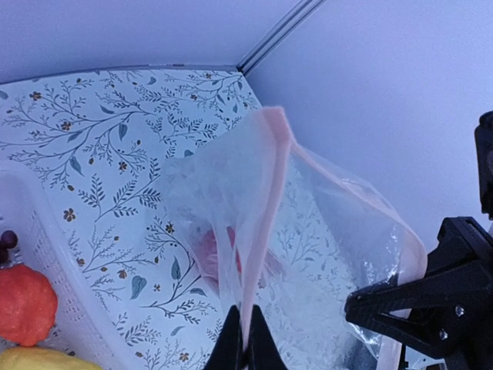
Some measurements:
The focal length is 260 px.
Q1. If someone wants the gripper to touch the red pepper seen at (28, 297), which way, left or right, should they move it in the camera's view?
(A) left
(B) right
A1. (A)

Q2. Which way should I slide the picture under the crop box to centre the red pepper seen at (28, 297), right or left?
(A) right
(B) left
A2. (A)

